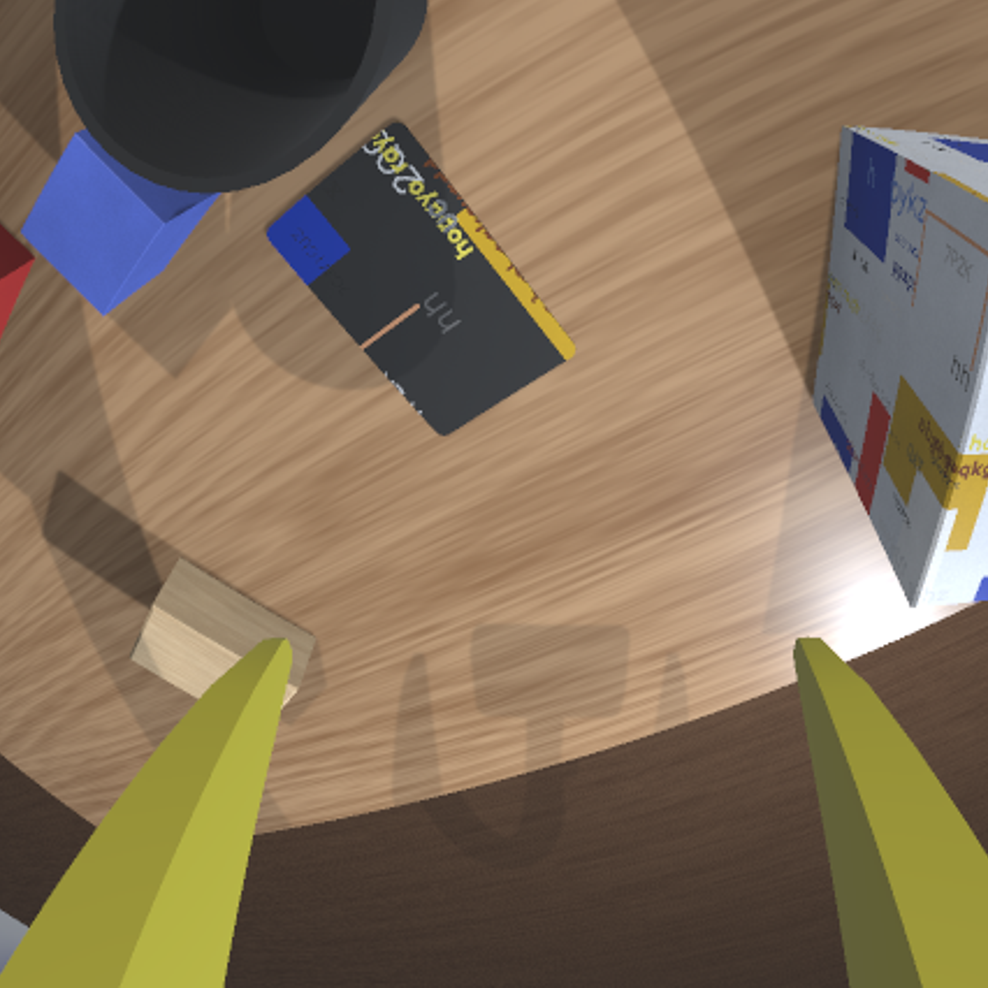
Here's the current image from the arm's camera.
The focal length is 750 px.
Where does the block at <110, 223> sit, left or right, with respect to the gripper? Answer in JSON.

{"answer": "left"}

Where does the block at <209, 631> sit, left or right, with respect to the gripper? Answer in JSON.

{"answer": "left"}

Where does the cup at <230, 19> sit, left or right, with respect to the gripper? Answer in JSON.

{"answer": "left"}

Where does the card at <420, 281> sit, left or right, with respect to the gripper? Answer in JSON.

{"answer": "left"}

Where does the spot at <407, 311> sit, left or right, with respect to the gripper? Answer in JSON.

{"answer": "left"}

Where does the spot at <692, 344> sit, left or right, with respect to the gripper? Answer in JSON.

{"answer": "right"}

